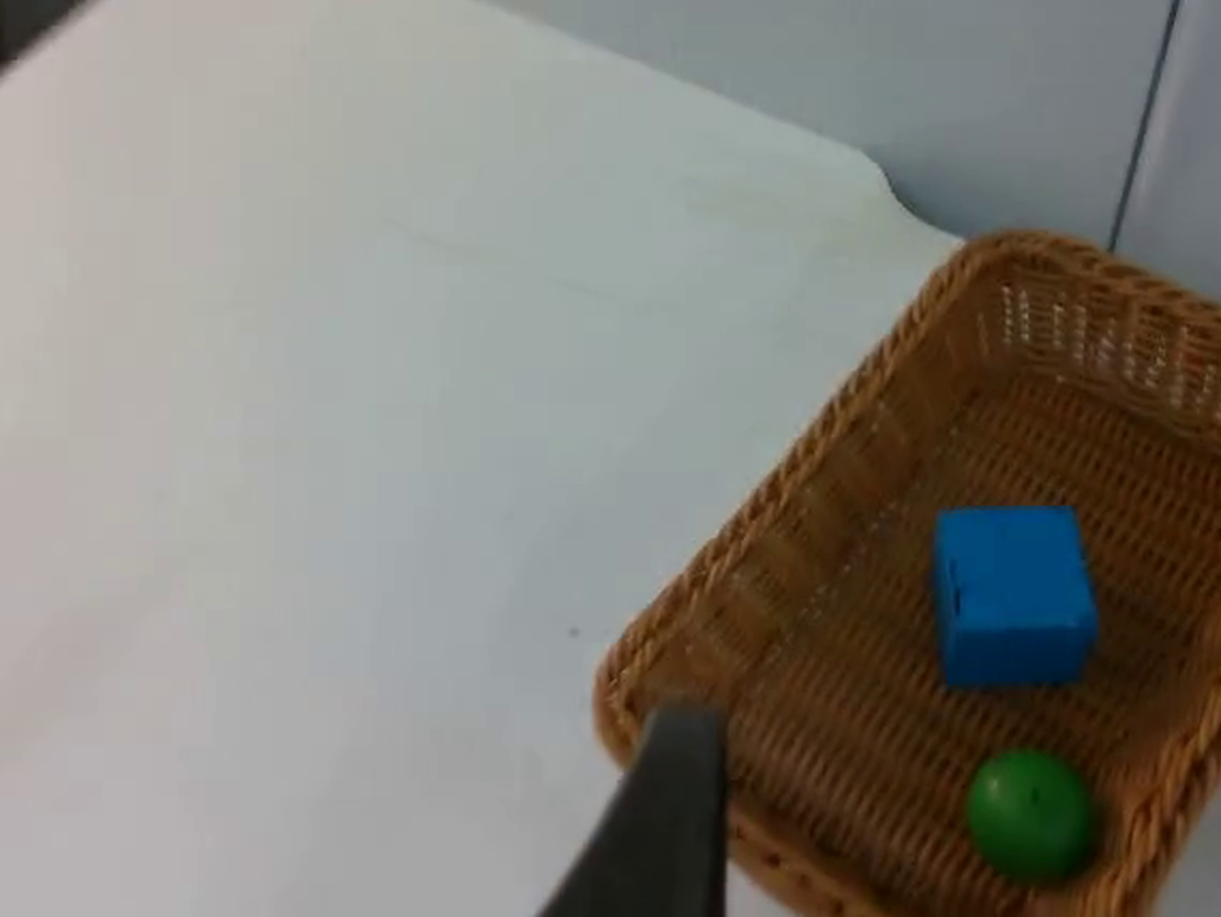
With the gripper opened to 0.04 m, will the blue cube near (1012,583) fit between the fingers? no
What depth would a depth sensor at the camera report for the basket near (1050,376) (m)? 0.588 m
